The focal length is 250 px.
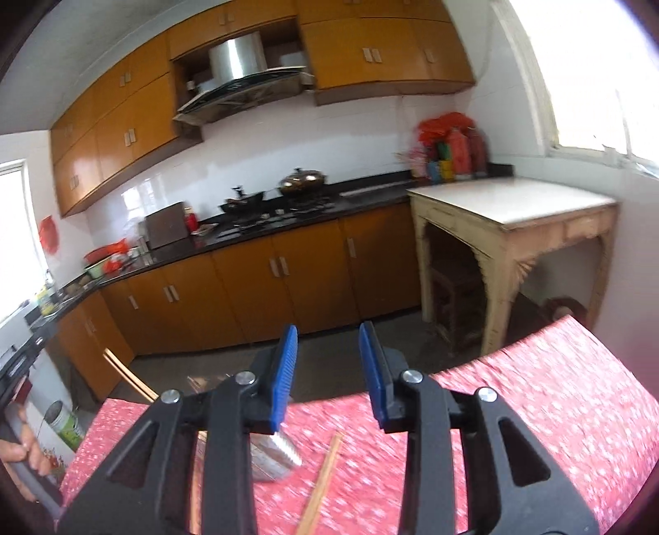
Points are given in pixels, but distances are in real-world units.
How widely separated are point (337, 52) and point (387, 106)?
1.987 feet

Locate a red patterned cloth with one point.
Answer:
[555, 395]

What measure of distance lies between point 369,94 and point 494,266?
145.3 cm

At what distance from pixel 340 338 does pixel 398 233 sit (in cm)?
70.9

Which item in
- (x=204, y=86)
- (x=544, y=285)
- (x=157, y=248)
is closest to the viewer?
(x=544, y=285)

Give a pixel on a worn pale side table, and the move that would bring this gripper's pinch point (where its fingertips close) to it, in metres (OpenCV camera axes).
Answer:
(515, 214), offset (0.501, -0.182, 0.408)

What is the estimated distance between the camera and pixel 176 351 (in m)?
1.574

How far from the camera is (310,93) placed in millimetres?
1496

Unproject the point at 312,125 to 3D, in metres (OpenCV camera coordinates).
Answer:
(-0.116, -1.012, 1.589)

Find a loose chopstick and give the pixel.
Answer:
(323, 478)

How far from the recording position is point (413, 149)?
167.3 centimetres

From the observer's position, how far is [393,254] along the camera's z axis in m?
1.381

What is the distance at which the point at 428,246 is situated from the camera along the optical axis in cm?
125.7

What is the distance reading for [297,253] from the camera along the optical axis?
134.4cm

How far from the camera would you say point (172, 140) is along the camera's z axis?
123.5cm

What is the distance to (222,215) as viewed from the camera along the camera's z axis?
1.770 m

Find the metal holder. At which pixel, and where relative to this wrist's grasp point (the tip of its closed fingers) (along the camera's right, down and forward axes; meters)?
[273,458], offset (-0.074, 0.211, 0.127)

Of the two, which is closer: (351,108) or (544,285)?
(544,285)

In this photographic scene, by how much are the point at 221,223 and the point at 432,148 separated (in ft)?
5.377

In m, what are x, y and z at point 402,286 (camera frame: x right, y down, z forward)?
(0.438, 0.105, 1.462)

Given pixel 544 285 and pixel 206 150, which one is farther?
pixel 206 150
